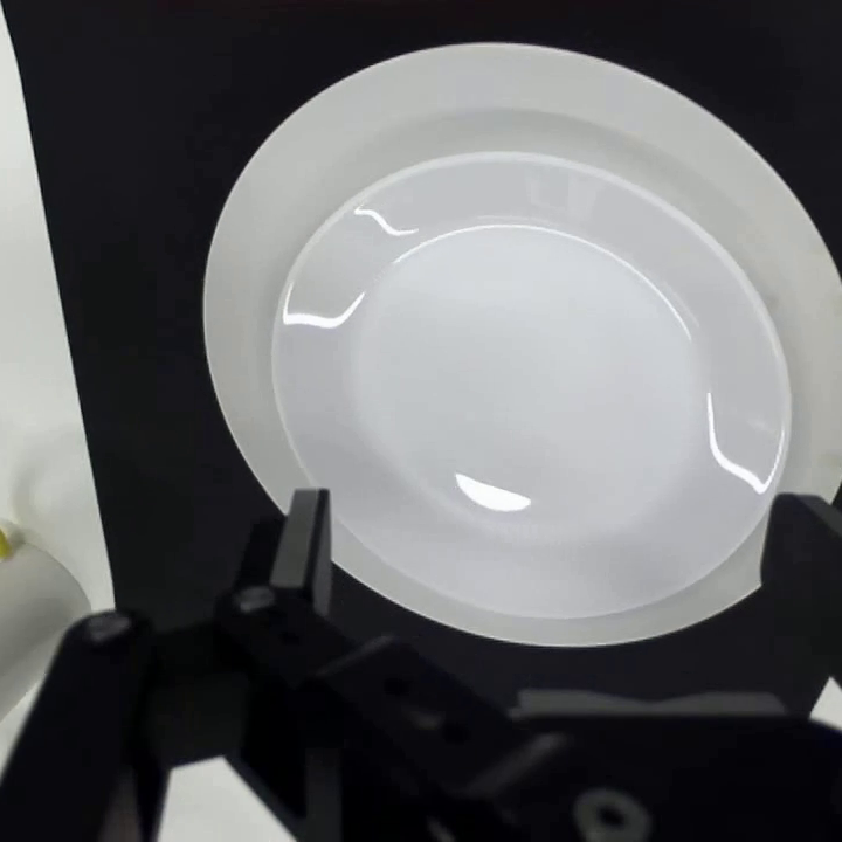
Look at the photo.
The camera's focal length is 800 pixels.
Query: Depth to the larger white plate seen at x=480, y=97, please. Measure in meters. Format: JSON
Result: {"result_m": 0.247}
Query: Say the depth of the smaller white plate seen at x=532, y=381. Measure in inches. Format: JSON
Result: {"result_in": 11.8}
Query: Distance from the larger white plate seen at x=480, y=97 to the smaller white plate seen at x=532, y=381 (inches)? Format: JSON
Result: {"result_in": 4.1}
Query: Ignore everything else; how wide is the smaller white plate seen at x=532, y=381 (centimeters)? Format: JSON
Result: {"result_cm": 19.0}
